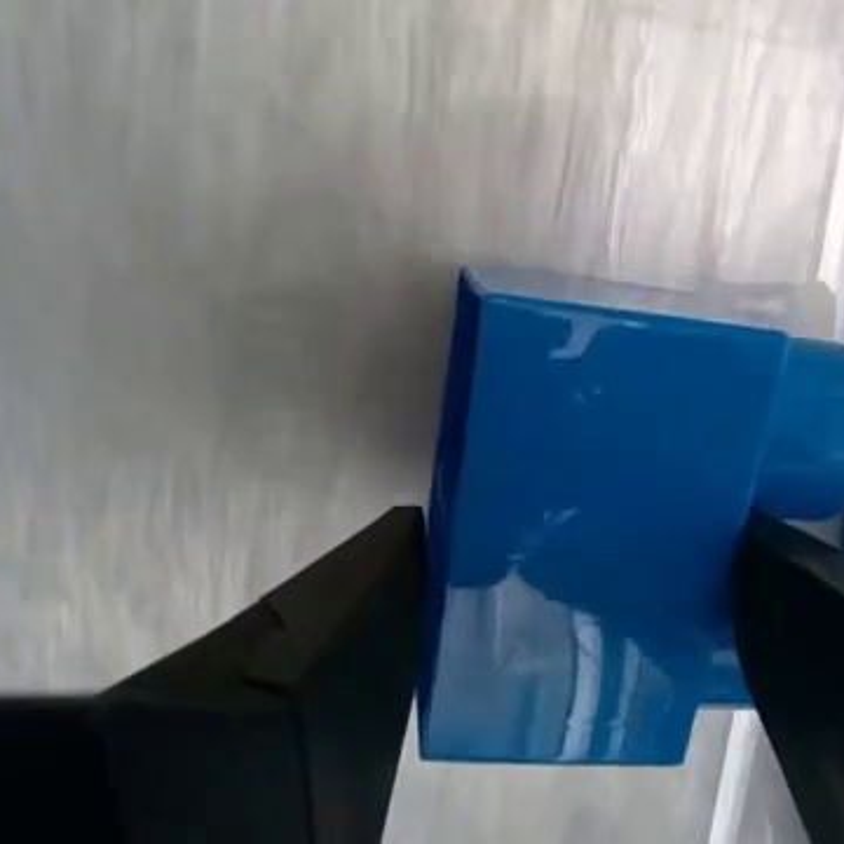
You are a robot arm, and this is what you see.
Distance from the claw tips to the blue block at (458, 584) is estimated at 2.4 centimeters.
